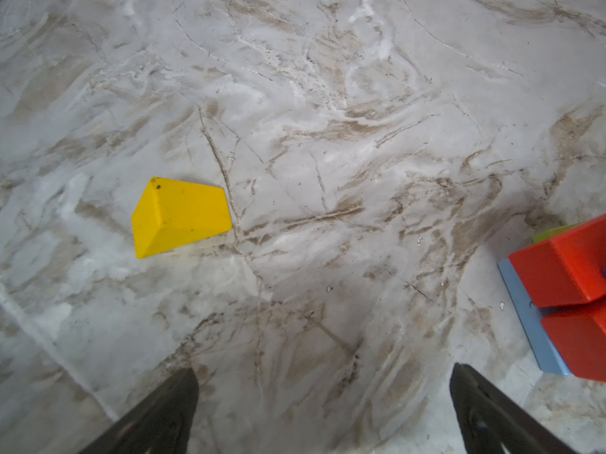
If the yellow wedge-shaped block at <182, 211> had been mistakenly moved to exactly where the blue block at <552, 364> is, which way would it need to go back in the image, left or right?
left

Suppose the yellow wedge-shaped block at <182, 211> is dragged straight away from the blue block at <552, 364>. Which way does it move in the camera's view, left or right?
left

